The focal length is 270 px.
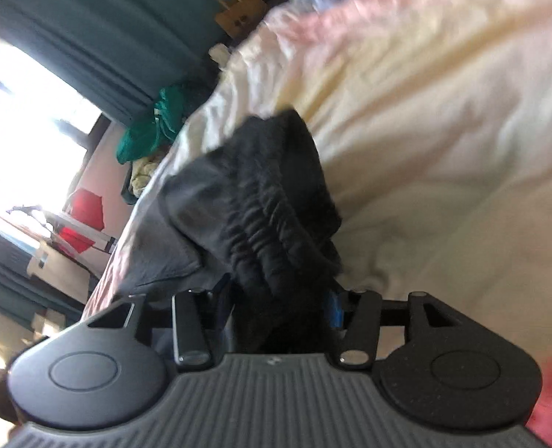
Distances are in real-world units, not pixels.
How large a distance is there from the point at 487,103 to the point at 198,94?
1209mm

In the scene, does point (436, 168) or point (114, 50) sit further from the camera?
point (114, 50)

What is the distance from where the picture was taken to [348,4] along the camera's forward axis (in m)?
0.35

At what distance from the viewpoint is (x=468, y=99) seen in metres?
0.15

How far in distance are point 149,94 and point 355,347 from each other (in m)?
1.71

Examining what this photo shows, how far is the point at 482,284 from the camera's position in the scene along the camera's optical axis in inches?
4.26

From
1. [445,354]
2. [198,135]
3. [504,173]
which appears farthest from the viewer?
[198,135]

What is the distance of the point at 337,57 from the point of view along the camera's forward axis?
0.30 m

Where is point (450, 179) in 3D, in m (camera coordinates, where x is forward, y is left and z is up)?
(0.150, -0.113, 0.028)

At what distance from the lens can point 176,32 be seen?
1.25 m

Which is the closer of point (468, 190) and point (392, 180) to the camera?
point (468, 190)

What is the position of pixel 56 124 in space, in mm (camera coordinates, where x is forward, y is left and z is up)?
(1305, 1482, 658)

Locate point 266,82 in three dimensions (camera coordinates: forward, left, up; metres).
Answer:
(0.413, 0.015, 0.236)

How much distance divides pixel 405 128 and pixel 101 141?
5.938ft

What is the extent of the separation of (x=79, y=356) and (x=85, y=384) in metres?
0.01

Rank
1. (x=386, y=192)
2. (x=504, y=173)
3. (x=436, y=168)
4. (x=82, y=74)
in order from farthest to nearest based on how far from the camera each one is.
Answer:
(x=82, y=74) > (x=386, y=192) > (x=436, y=168) > (x=504, y=173)

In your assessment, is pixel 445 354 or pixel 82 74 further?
pixel 82 74

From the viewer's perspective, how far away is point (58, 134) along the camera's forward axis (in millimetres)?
1349

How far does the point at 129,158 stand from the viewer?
134.2cm

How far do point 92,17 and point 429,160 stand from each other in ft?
5.97

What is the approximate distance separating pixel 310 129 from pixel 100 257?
4.887ft

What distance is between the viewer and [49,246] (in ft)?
3.55

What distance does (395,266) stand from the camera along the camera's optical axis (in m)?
0.16
